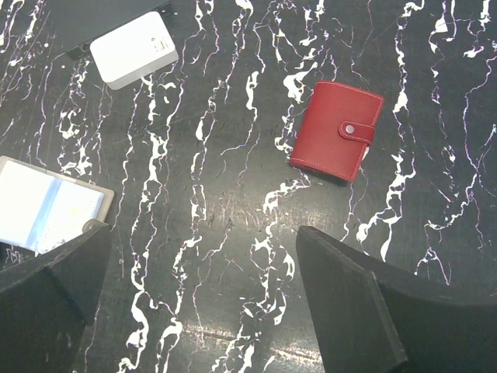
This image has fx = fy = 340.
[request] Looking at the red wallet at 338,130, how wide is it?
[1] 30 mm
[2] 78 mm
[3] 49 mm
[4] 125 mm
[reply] 2
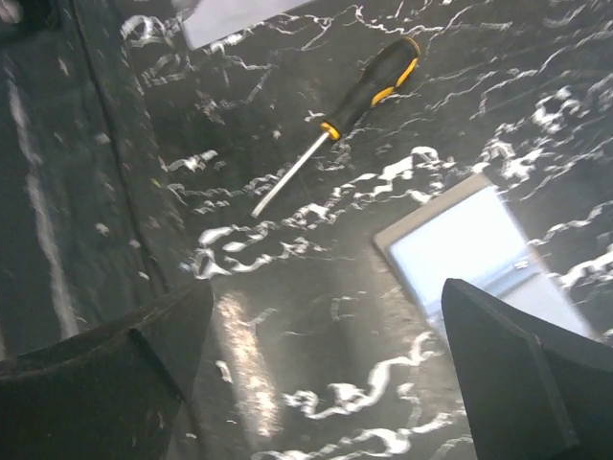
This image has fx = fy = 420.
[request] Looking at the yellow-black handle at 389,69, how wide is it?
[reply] 24 mm.
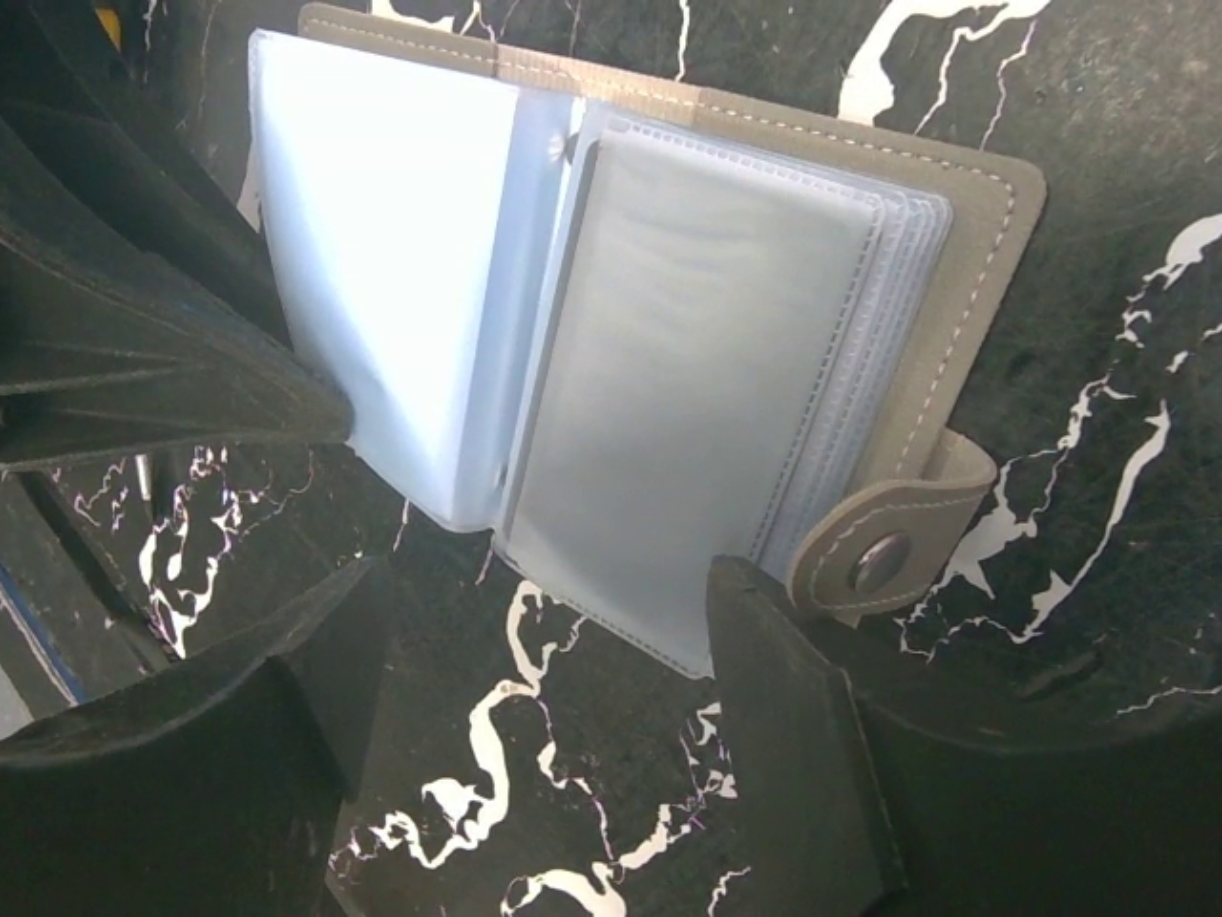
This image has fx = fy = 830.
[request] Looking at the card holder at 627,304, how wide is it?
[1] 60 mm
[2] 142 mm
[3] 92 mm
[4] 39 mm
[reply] 2
